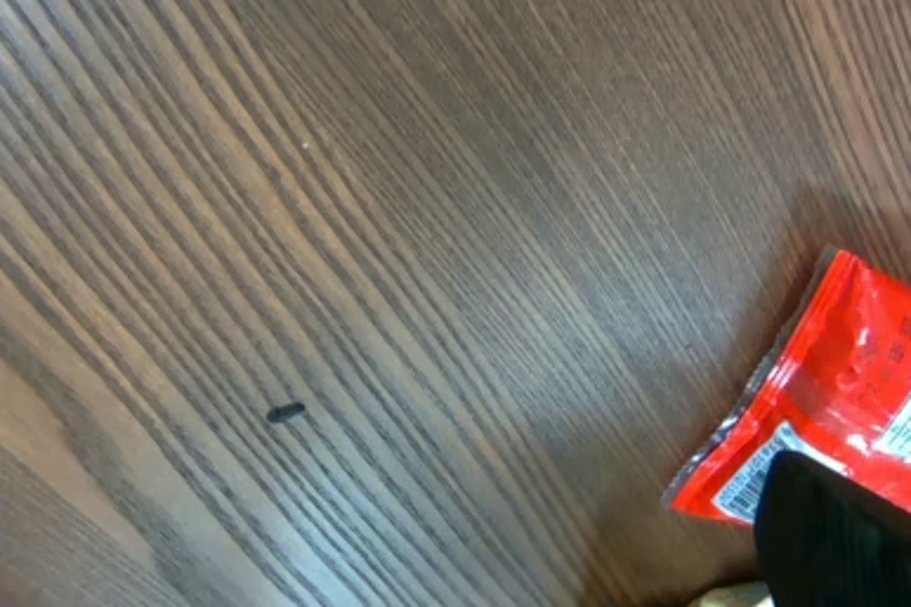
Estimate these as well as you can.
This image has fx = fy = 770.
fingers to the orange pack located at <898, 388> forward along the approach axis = 12.1cm.
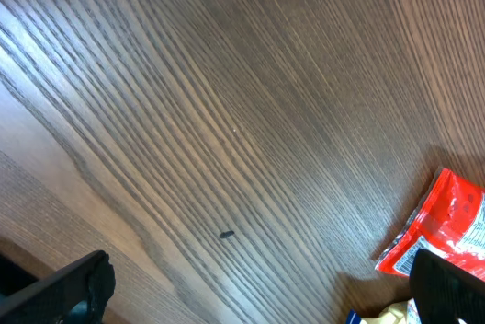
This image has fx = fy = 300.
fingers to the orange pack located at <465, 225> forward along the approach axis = 12.1cm.
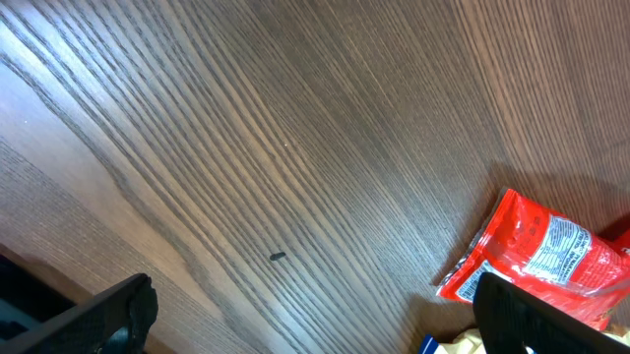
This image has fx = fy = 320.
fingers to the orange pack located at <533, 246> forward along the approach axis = 12.1cm.
